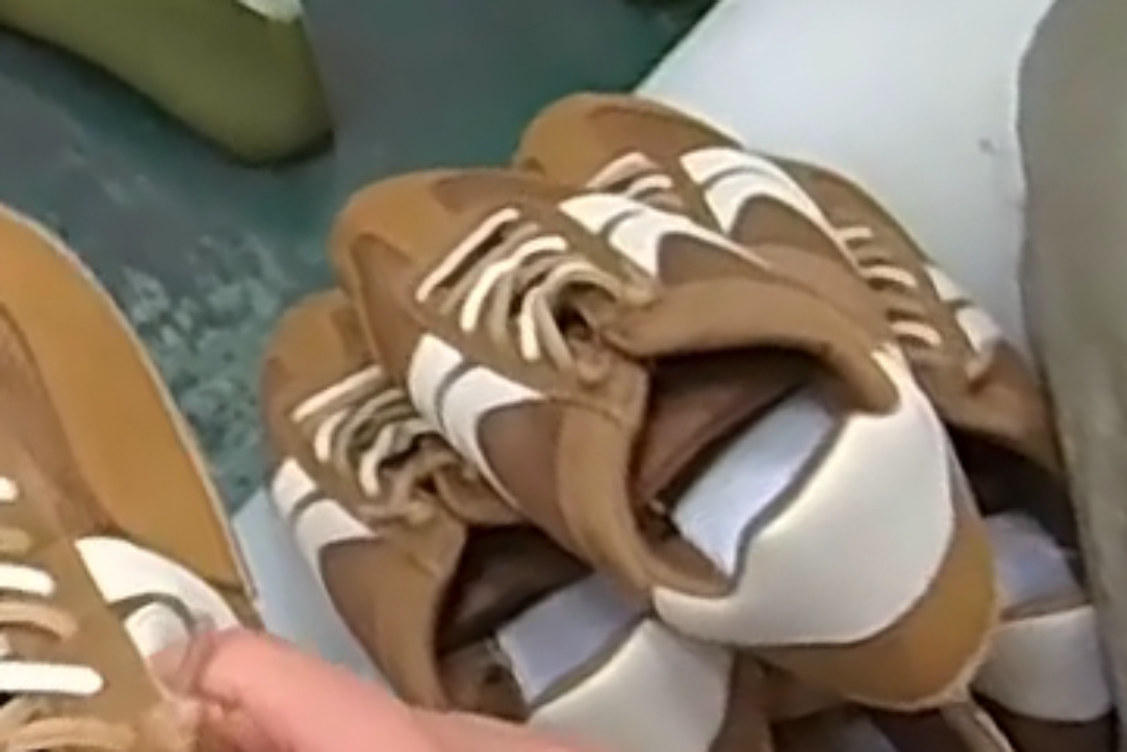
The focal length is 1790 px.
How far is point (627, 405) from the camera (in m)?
0.508
